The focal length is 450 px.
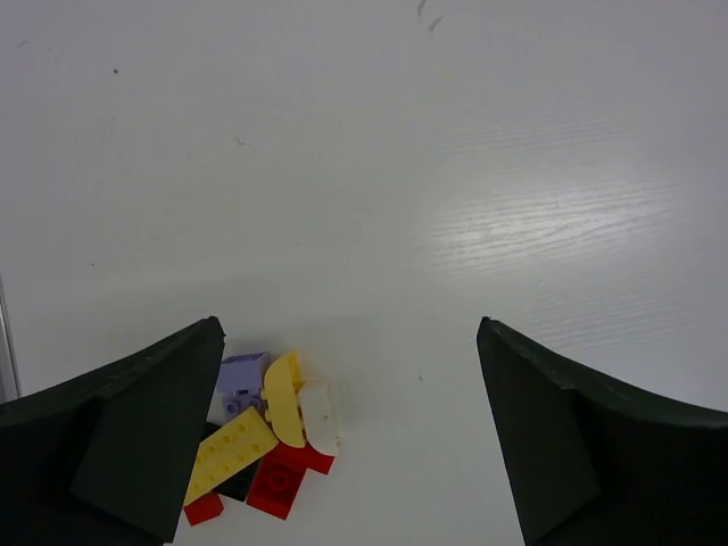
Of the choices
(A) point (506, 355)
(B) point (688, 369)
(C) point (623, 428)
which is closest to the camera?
(C) point (623, 428)

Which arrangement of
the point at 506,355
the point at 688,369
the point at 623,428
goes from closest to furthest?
the point at 623,428, the point at 506,355, the point at 688,369

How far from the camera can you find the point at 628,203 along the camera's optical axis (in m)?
0.32

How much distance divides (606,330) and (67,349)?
0.41 metres

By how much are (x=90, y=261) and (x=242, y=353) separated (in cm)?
13.6

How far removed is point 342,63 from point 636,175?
0.23 meters

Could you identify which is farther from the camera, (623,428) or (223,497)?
(223,497)

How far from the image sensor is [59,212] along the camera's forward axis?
0.34 m

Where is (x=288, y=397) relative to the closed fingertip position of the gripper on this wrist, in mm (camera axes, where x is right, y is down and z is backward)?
(-47, 65, -152)

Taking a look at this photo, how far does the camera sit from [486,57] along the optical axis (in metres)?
0.33

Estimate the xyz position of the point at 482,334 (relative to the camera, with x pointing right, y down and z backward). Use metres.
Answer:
(0.038, 0.020, -0.147)

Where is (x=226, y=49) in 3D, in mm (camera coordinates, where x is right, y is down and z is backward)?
(-106, -167, -330)

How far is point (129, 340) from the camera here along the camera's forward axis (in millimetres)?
335

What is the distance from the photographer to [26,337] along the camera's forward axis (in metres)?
0.34

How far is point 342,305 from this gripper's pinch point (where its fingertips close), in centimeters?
18.2

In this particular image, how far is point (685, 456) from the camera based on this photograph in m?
0.05

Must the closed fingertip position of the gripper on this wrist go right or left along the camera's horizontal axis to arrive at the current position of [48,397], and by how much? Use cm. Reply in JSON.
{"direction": "left", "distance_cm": 5.4}

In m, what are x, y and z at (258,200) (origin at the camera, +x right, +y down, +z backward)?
(-0.081, -0.054, -0.331)

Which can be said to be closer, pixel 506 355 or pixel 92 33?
pixel 506 355

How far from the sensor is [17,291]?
1.104 feet

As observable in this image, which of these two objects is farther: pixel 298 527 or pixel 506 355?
pixel 298 527

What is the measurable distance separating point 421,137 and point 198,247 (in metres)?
0.18

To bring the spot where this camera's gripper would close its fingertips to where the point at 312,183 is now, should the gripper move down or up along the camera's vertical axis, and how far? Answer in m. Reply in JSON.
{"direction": "up", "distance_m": 0.085}

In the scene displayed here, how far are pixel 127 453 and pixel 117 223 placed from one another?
289mm

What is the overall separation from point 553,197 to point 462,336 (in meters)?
0.12

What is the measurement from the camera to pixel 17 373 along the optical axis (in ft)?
1.11

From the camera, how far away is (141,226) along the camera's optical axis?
0.33 m
